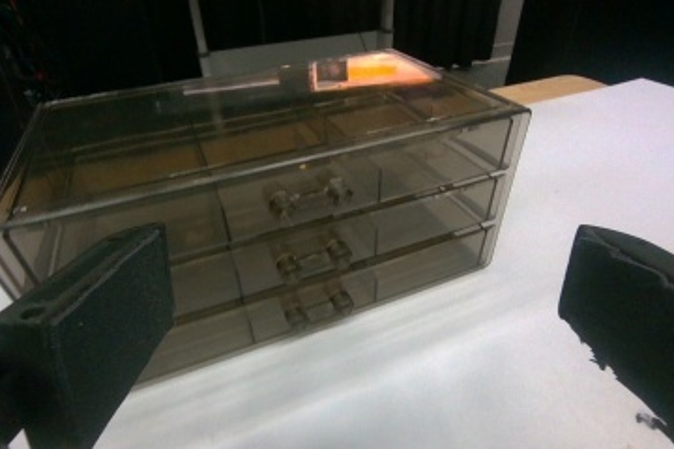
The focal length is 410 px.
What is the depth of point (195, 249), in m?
0.168
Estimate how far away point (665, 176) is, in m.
0.333
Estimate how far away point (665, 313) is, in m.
0.061
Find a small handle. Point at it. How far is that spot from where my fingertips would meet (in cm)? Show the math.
Where the fingertips would meet: at (362, 251), depth ~ 11.4 cm
Small handle: at (306, 199), depth ~ 17.4 cm
Forward = object depth - fingertip depth = 17.4 - 11.4 = 6.0 cm
Right of the fingertips ~ -1.9 cm
Down from the fingertips ~ -1.8 cm
Straight-line distance = sqrt(forward**2 + right**2 + down**2) = sqrt(6.0**2 + (-1.9)**2 + (-1.8)**2) = 6.5 cm
